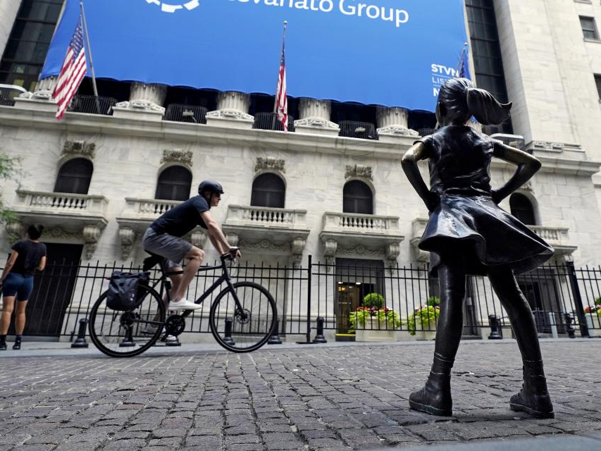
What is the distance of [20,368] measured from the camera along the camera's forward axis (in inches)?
160

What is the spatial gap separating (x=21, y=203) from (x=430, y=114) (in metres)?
20.6

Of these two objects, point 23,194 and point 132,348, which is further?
point 23,194

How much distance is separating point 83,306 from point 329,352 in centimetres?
1186

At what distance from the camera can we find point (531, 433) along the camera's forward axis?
5.41 feet

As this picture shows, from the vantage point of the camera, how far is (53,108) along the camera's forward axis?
55.3 feet

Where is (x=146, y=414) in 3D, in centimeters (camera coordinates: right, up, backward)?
(-87, -106, -202)

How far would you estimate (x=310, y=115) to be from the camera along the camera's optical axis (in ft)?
63.5

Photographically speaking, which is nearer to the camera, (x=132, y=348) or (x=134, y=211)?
(x=132, y=348)

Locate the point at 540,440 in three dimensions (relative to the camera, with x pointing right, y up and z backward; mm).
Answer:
(797, -713, -1196)

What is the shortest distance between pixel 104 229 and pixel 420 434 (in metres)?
16.2

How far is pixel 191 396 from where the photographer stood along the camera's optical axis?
2496 millimetres

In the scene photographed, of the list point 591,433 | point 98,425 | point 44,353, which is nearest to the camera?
point 591,433

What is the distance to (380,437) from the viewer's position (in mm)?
1578

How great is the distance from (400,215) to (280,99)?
308 inches

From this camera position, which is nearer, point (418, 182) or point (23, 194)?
point (418, 182)

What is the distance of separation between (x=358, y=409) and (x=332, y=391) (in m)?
0.60

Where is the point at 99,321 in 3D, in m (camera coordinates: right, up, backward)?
(-2.67, -1.28, -4.79)

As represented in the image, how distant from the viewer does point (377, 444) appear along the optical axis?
1486 millimetres

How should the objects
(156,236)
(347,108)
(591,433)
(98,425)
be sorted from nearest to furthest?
(591,433), (98,425), (156,236), (347,108)

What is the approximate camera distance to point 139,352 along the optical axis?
474cm

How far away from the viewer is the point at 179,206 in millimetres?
4823

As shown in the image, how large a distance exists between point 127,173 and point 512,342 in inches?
636
